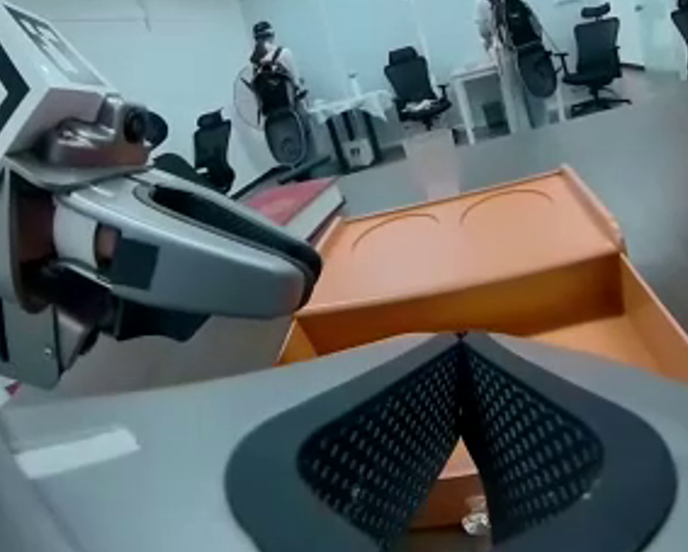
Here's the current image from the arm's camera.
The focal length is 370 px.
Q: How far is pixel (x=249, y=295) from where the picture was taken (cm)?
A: approximately 15.7 cm
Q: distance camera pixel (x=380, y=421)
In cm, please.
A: approximately 8.7 cm
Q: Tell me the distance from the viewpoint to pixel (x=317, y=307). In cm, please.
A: approximately 28.8 cm
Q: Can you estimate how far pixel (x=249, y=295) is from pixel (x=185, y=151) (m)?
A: approximately 4.031 m
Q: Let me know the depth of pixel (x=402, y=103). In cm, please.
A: approximately 358.6 cm
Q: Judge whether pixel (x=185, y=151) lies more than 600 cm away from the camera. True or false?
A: false
